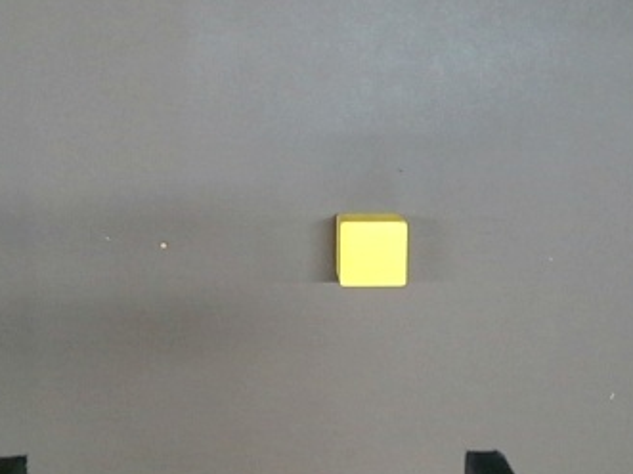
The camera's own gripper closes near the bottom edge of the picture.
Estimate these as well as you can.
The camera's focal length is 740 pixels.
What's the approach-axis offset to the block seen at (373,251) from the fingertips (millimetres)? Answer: Around 386 millimetres.
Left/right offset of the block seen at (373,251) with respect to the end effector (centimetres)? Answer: 7.1 centimetres to the right.
